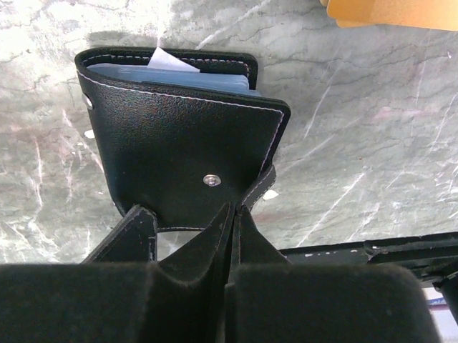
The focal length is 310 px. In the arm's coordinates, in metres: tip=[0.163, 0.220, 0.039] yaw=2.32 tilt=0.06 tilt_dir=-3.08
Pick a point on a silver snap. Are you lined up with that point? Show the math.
Silver snap: pixel (212, 180)
Going straight down, the gripper lands at: (234, 184)
Error right in the picture ~ -0.011 m
Error up in the picture ~ 0.003 m
Picture right, in the arm's axes = (cos(yaw), sin(yaw)) = (cos(2.32), sin(2.32)) = (-0.681, 0.732)
Picture up, in the arm's axes = (-sin(yaw), cos(yaw)) = (-0.732, -0.681)
Move = error right * picture right + error up * picture up = -0.011 * (-0.681, 0.732) + 0.003 * (-0.732, -0.681) = (0.005, -0.010) m
Goal = tip + move = (0.163, 0.220) + (0.005, -0.010) = (0.168, 0.210) m
Length of the move = sqrt(0.005**2 + (-0.010)**2) = 0.011 m
Lined up (within 0.02 m)? 0.011 < 0.02, so yes
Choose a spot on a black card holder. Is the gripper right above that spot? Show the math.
Black card holder: pixel (181, 133)
Going straight down, the gripper lands at: (234, 184)
Error right in the picture ~ -0.022 m
Error up in the picture ~ 0.035 m
Picture right, in the arm's axes = (cos(yaw), sin(yaw)) = (cos(2.32), sin(2.32)) = (-0.681, 0.732)
Picture up, in the arm's axes = (-sin(yaw), cos(yaw)) = (-0.732, -0.681)
Move = error right * picture right + error up * picture up = -0.022 * (-0.681, 0.732) + 0.035 * (-0.732, -0.681) = (-0.011, -0.040) m
Goal = tip + move = (0.163, 0.220) + (-0.011, -0.040) = (0.152, 0.180) m
Length of the move = sqrt((-0.011)**2 + (-0.040)**2) = 0.041 m
Lined up (within 0.02 m)? 0.041 >= 0.02, so no
